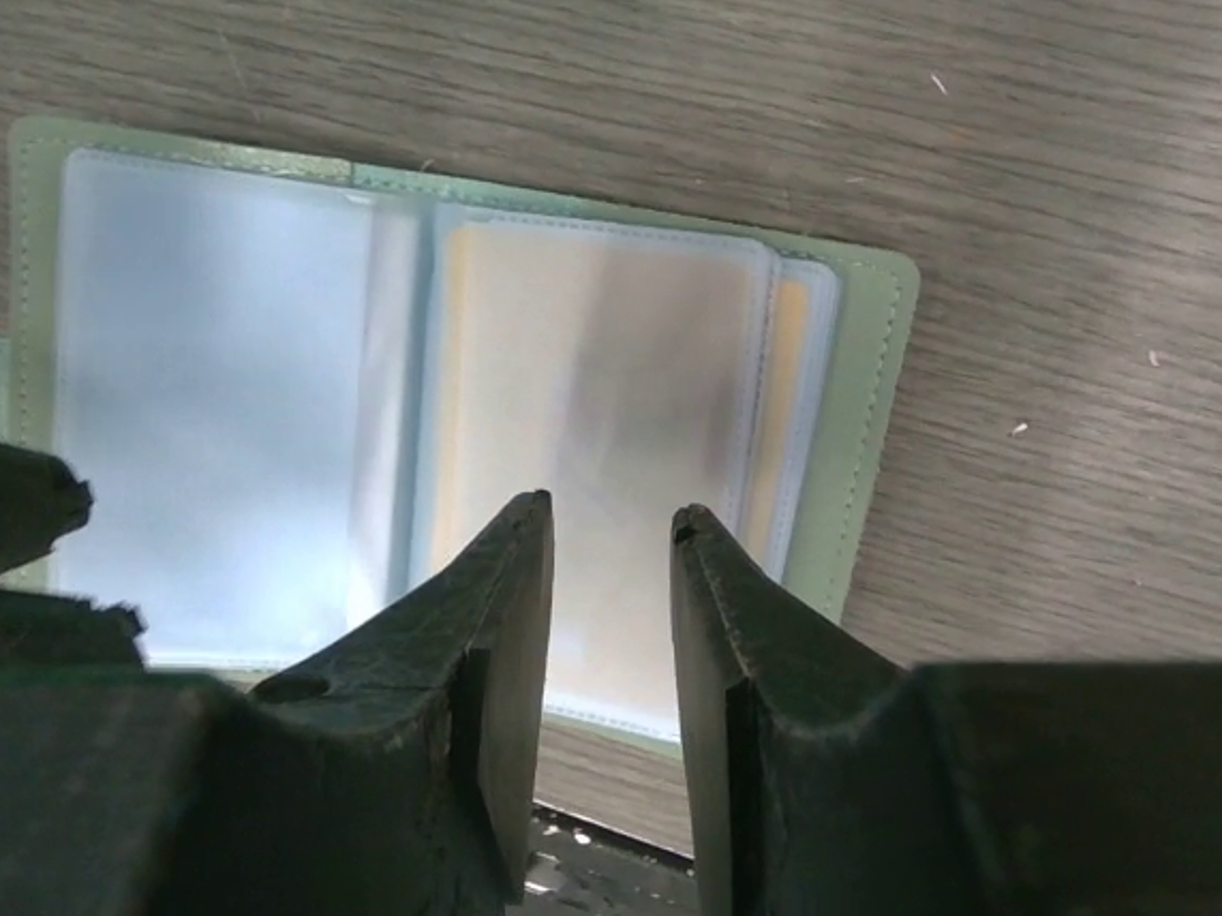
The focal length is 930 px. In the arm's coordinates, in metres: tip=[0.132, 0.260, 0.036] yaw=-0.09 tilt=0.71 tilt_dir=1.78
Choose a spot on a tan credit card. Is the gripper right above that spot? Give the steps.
Tan credit card: at (606, 392)
Going straight down, the gripper lands at: (639, 488)
Offset right in the picture ≈ -0.006 m
Offset up in the picture ≈ 0.019 m
Picture right, in the arm's axes = (cos(yaw), sin(yaw)) = (cos(-0.09), sin(-0.09)) = (0.996, -0.090)
Picture up, in the arm's axes = (-sin(yaw), cos(yaw)) = (0.090, 0.996)
Move = offset right * picture right + offset up * picture up = -0.006 * (0.996, -0.090) + 0.019 * (0.090, 0.996) = (-0.004, 0.019) m
Target = tip + move = (0.132, 0.260) + (-0.004, 0.019) = (0.128, 0.279) m
Distance to move = sqrt((-0.004)^2 + 0.019^2) = 0.019 m
Lined up (within 0.02 m)? 0.019 < 0.02, so yes
